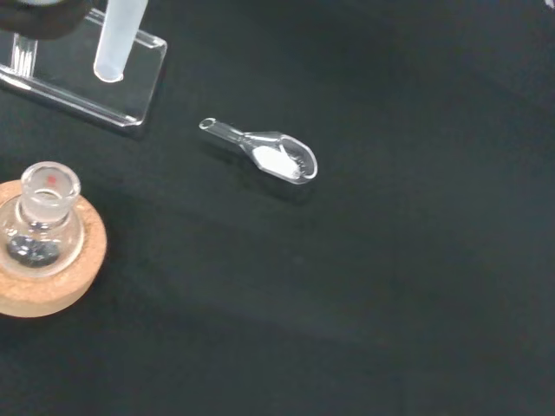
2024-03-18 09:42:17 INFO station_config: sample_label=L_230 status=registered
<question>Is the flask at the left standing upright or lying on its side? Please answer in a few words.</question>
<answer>Standing upright.</answer>
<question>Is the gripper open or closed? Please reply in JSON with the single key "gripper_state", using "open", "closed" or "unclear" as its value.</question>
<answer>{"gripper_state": "unclear"}</answer>
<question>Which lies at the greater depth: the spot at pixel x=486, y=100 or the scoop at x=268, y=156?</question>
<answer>the spot at pixel x=486, y=100</answer>
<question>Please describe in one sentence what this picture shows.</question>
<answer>The picture shows a small clear glass scoop-like vessel holding a white substance on a dark surface, with a clear glass flask resting on a cork ring at the left and part of a clear stand and a pale, tapered object at the upper left.</answer>
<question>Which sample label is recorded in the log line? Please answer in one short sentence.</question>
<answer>The recorded sample label is L_230.</answer>
